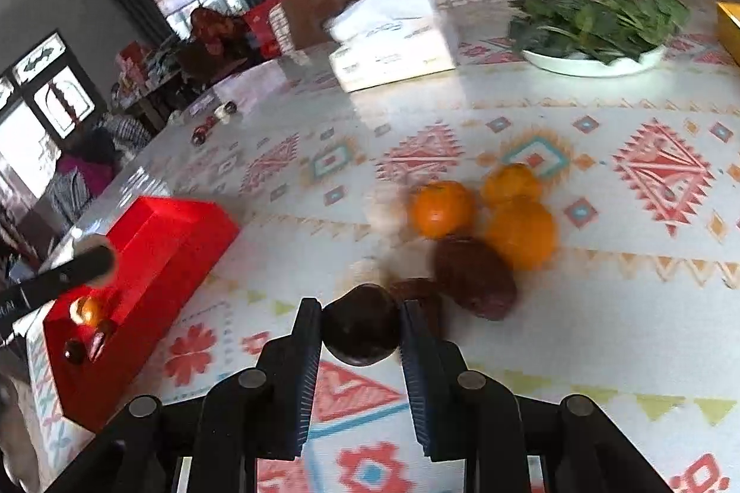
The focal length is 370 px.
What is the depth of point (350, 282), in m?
0.19
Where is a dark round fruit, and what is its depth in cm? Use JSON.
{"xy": [359, 323], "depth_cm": 11.0}
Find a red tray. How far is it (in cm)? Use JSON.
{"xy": [188, 243], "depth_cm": 27.3}
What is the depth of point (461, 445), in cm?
6.1
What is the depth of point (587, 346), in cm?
12.7
